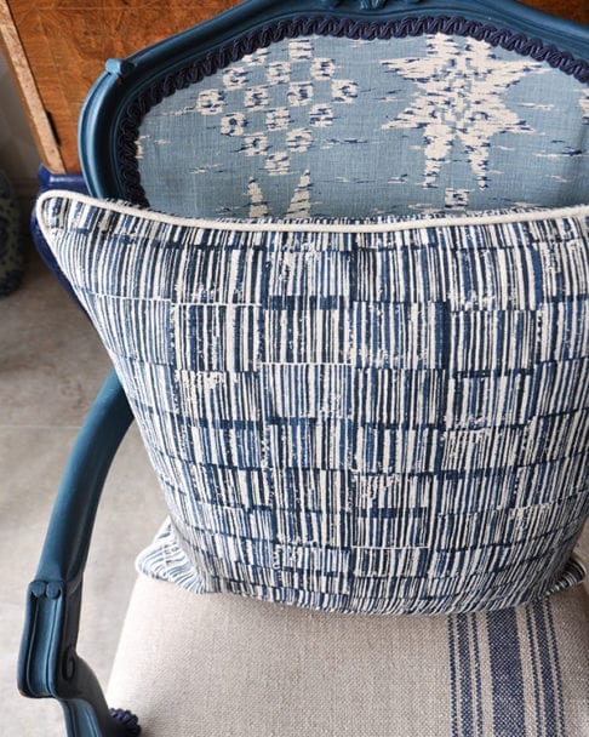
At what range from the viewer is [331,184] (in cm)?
56

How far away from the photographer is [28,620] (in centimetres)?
49

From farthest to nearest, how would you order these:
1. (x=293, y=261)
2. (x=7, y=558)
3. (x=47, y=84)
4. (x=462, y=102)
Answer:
1. (x=7, y=558)
2. (x=47, y=84)
3. (x=462, y=102)
4. (x=293, y=261)

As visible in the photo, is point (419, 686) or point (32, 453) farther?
point (32, 453)

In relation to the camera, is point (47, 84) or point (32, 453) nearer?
point (47, 84)

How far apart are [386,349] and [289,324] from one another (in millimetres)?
58

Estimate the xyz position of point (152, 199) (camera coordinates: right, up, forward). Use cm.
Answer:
(-11, 13, 56)

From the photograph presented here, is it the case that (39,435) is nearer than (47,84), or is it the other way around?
(47,84)

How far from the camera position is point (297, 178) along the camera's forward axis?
556mm

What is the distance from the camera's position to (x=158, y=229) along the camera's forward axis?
427 millimetres

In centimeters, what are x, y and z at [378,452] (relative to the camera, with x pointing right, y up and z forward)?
(5, -5, 46)

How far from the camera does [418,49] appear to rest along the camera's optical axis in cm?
51

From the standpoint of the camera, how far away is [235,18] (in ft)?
1.63

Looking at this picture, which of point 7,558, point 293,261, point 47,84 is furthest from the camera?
point 7,558

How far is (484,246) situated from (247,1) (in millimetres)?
248

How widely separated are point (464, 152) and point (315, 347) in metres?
0.22

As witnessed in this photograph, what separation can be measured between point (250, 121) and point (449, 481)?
294 millimetres

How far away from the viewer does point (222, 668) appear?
0.58m

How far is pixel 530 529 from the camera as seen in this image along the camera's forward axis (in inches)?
20.3

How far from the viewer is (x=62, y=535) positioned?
0.52 metres

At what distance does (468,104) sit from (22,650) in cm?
49

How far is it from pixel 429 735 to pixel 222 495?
248 millimetres

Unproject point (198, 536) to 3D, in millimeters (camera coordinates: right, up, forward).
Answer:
(-74, -128, 551)
